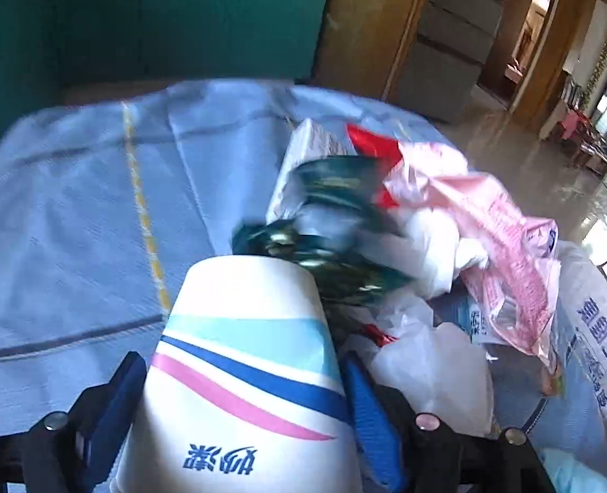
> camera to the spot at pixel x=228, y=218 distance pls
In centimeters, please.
~20.9 cm
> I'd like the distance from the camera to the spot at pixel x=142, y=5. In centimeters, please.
~103.8 cm
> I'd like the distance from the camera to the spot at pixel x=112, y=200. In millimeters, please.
~198 mm
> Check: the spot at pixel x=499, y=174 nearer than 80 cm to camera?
No
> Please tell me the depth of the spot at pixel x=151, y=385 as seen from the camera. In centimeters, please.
~8.4 cm
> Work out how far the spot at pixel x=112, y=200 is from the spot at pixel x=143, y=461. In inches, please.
~7.2 in
